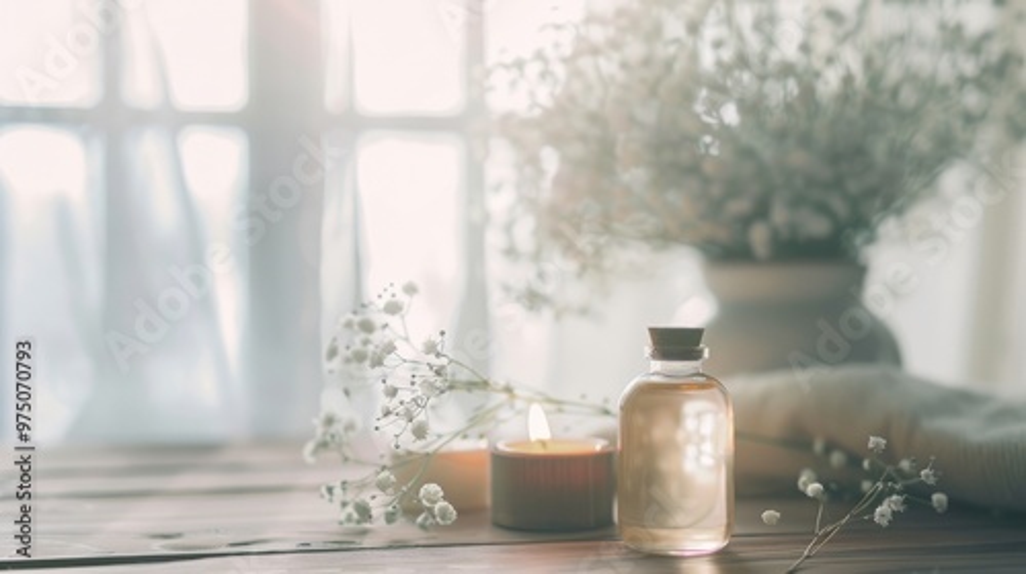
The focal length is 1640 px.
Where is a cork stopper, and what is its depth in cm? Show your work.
Pixel: (676, 343)
Endpoints: (651, 341), (706, 347)
Apparent size = sqrt((706 - 651)**2 + (347 - 341)**2) = 55 px
Physical size ~ 2.1 cm
Depth = focal length * physical size / apparent size = 1640 * 2.1 / 55 = 62.6 cm
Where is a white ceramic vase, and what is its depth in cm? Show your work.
Pixel: (793, 318)
Endpoints: (717, 312), (889, 331)
Apparent size = sqrt((889 - 717)**2 + (331 - 312)**2) = 173 px
Physical size ~ 8.5 cm
Depth = focal length * physical size / apparent size = 1640 * 8.5 / 173 = 80.6 cm
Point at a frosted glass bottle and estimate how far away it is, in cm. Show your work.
Pixel: (676, 452)
Endpoints: (676, 329), (676, 554)
Apparent size = 554 - 329 = 225 px
Physical size ~ 8.6 cm
Depth = focal length * physical size / apparent size = 1640 * 8.6 / 225 = 62.7 cm
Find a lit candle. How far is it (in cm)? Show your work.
Pixel: (553, 480)
Endpoints: (493, 474), (614, 488)
Apparent size = sqrt((614 - 493)**2 + (488 - 474)**2) = 122 px
Physical size ~ 4.8 cm
Depth = focal length * physical size / apparent size = 1640 * 4.8 / 122 = 64.5 cm
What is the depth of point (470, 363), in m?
1.106
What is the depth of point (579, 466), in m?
0.643
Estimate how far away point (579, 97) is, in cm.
84.1
